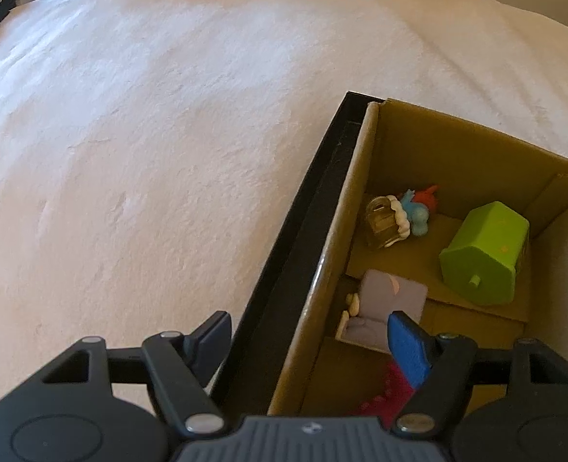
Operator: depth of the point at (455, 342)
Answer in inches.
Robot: Roughly 3.5 inches.
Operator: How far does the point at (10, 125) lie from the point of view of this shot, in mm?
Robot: That's 365 millimeters.
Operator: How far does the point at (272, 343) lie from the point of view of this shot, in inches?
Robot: 8.3 inches from the camera.
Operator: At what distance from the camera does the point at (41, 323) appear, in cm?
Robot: 23.2 centimeters or so.
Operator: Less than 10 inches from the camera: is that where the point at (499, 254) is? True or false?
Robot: true
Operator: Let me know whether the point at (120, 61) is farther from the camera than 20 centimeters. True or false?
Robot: true
